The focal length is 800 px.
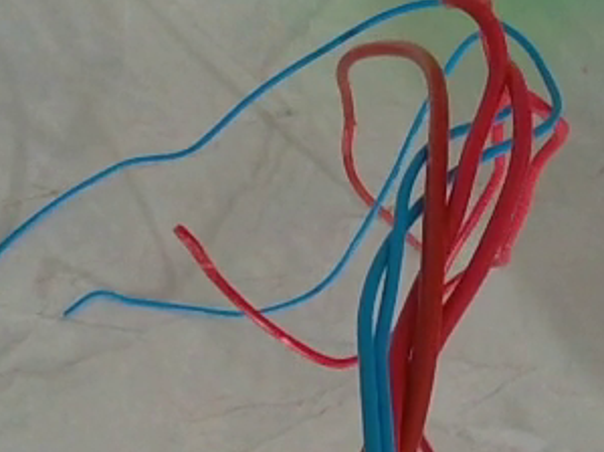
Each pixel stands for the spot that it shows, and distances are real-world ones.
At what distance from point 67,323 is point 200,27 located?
0.410ft

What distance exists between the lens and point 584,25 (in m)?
0.425

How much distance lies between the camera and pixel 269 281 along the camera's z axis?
0.277m

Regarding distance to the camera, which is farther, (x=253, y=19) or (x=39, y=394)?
(x=253, y=19)

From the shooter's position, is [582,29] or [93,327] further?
[582,29]

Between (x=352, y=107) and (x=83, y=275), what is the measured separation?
0.130 m

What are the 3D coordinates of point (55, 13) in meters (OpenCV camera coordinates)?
(-0.082, -0.071, 0.277)

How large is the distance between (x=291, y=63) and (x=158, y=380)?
13.8cm

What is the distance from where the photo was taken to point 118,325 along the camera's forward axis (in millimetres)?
247

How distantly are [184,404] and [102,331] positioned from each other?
1.32 inches

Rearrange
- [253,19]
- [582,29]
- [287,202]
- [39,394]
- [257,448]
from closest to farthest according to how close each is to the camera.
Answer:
[39,394] < [257,448] < [287,202] < [253,19] < [582,29]

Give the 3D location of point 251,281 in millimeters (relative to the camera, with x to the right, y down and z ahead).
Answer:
(-17, 19, 274)

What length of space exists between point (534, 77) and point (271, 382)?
21.6 cm

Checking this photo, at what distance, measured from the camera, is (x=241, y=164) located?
289 mm

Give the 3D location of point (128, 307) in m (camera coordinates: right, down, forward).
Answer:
(-0.053, 0.026, 0.251)

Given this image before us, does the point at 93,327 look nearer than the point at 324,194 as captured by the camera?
Yes

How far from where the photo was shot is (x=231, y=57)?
0.305 metres

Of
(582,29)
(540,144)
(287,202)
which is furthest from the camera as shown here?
(582,29)

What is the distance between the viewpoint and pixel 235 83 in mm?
302

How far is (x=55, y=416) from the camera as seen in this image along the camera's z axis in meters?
0.228

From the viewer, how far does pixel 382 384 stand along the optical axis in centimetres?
9.1

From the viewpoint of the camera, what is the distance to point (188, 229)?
270mm

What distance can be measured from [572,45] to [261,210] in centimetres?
22.0
